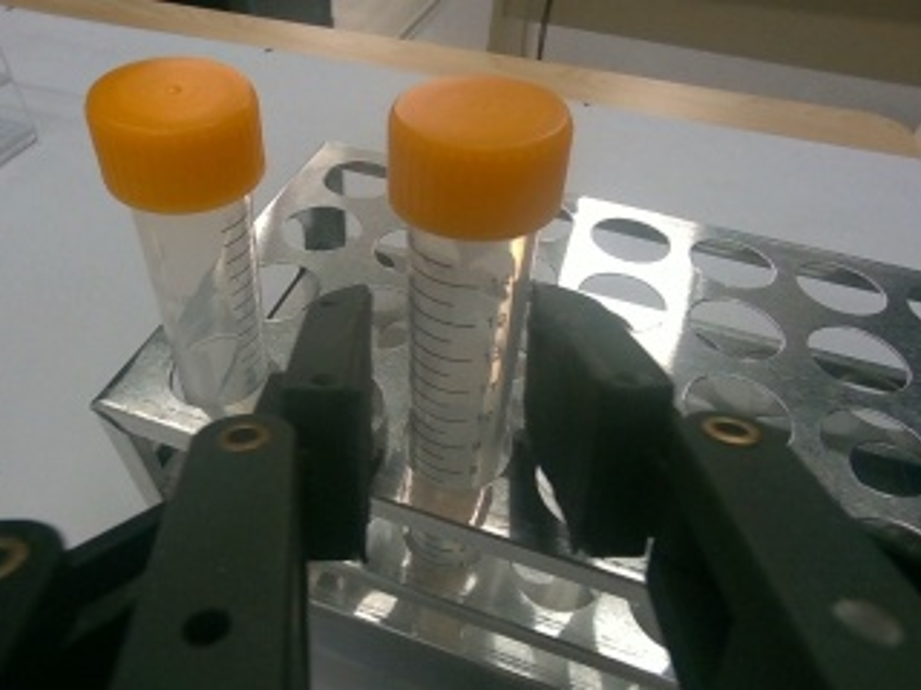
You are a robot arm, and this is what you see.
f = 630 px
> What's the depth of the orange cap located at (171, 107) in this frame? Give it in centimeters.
approx. 7.5 cm
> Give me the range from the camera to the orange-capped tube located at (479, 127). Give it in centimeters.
approx. 6.7 cm
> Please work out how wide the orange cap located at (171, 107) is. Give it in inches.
approx. 0.8 in
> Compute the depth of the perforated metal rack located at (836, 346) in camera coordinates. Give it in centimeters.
approx. 13.2 cm
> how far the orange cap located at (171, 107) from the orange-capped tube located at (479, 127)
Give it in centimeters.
approx. 3.7 cm
